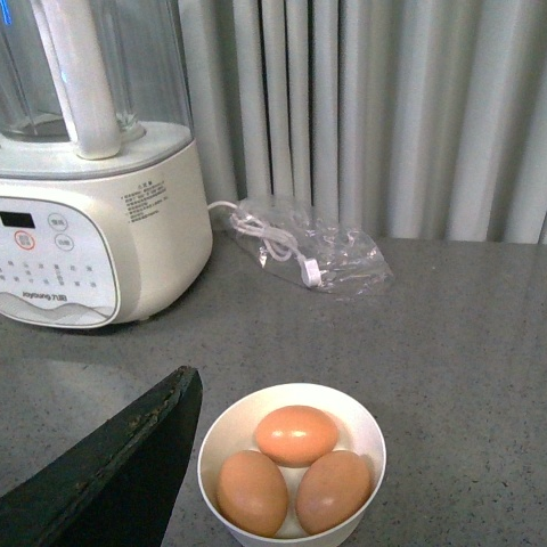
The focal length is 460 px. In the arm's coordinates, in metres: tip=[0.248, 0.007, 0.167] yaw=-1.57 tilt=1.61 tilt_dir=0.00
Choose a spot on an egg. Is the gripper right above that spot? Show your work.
Egg: at (295, 433)
Where the gripper would land: below the image
Offset right in the image ≈ -0.041 m
Offset up in the image ≈ 0.144 m
Image right, in the arm's axes = (cos(yaw), sin(yaw)) = (cos(-1.57), sin(-1.57)) = (0.001, -1.000)
Image up, in the arm's axes = (-sin(yaw), cos(yaw)) = (1.000, 0.001)
Move = offset right × image right + offset up × image up = -0.041 × (0.001, -1.000) + 0.144 × (1.000, 0.001) = (0.144, 0.041) m
New position = tip + move = (0.248, 0.007) + (0.144, 0.041) = (0.392, 0.048) m
Length of the move = √(0.144² + 0.041²) = 0.150 m
Lined up (within 0.02 m)? 0.150 ≥ 0.02, so no
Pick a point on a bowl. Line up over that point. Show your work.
Bowl: at (229, 435)
Where the gripper would land: below the image
Offset right in the image ≈ -0.086 m
Offset up in the image ≈ 0.144 m
Image right, in the arm's axes = (cos(yaw), sin(yaw)) = (cos(-1.57), sin(-1.57)) = (0.001, -1.000)
Image up, in the arm's axes = (-sin(yaw), cos(yaw)) = (1.000, 0.001)
Move = offset right × image right + offset up × image up = -0.086 × (0.001, -1.000) + 0.144 × (1.000, 0.001) = (0.144, 0.086) m
New position = tip + move = (0.248, 0.007) + (0.144, 0.086) = (0.392, 0.093) m
Length of the move = √(0.144² + 0.086²) = 0.168 m
Lined up to begin with (within 0.02 m)? 0.168 ≥ 0.02, so no
